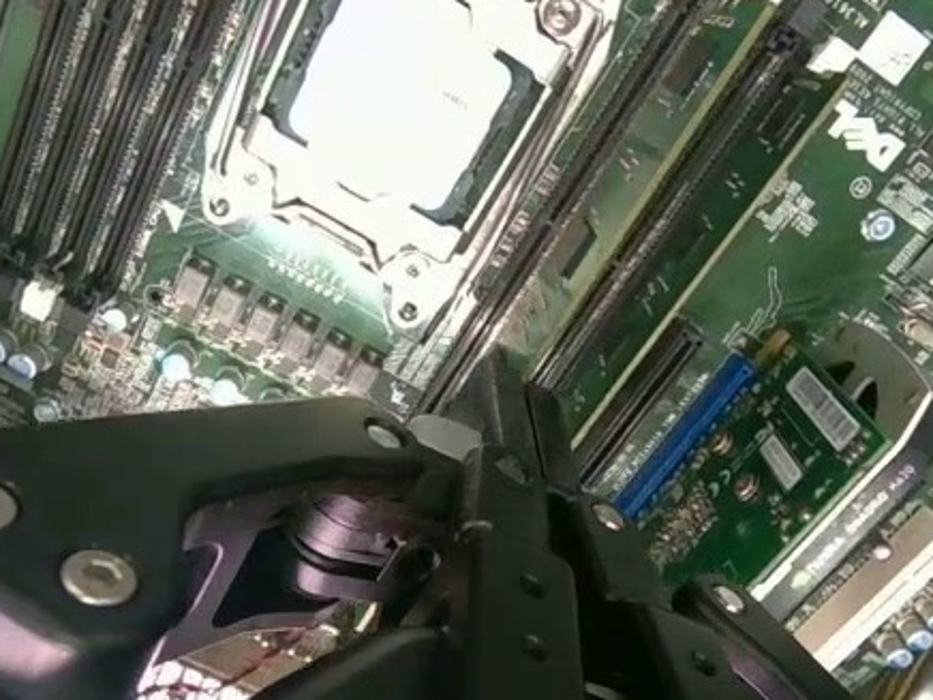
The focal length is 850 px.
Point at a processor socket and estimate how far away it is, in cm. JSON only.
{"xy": [416, 88], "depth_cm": 19.9}
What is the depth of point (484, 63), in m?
0.20
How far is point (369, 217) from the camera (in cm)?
21.5
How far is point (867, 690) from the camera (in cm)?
29.1
